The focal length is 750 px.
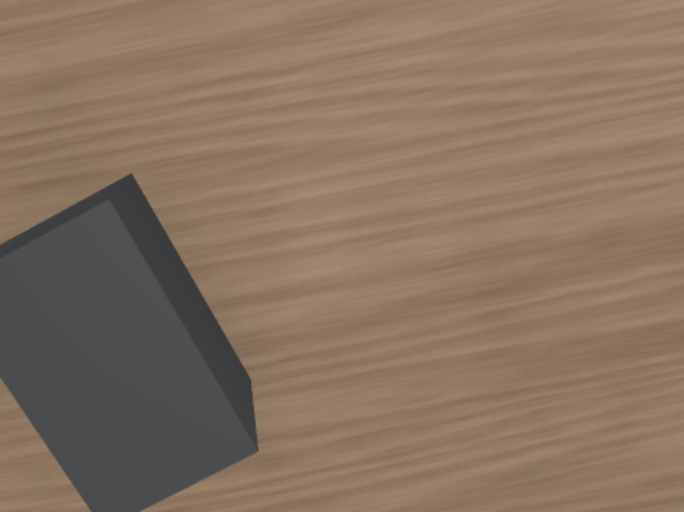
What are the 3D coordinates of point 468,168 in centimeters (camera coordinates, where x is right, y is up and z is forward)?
(3.2, 2.3, 20.2)

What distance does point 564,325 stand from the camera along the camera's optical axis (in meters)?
0.22

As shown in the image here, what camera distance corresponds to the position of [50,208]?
0.611ft

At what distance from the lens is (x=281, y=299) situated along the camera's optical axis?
20.2 cm

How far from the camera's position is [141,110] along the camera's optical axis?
0.605 feet

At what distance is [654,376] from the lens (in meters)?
0.23

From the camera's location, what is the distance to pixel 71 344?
154 mm

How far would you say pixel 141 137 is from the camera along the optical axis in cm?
18.6

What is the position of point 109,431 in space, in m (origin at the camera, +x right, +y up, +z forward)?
(-0.051, -0.039, 0.160)

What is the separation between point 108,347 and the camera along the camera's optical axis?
155 millimetres

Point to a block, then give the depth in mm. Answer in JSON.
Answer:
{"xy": [111, 351], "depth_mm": 156}
